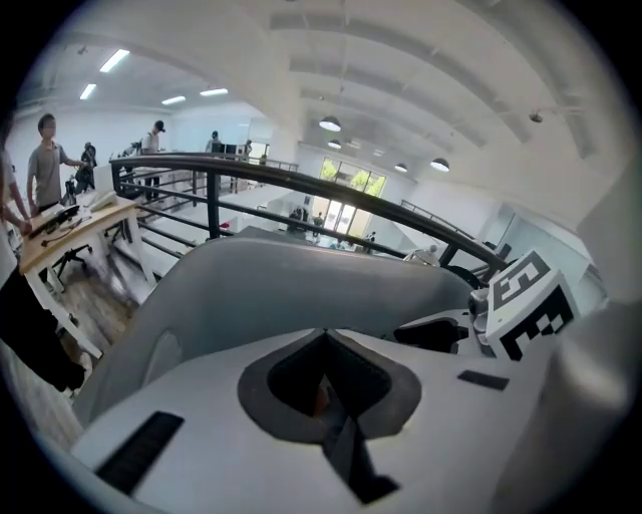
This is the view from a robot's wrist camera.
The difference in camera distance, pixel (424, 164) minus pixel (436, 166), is 1.94 metres.
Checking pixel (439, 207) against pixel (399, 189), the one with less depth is pixel (439, 207).
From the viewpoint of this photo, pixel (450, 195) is 4.06 metres away.
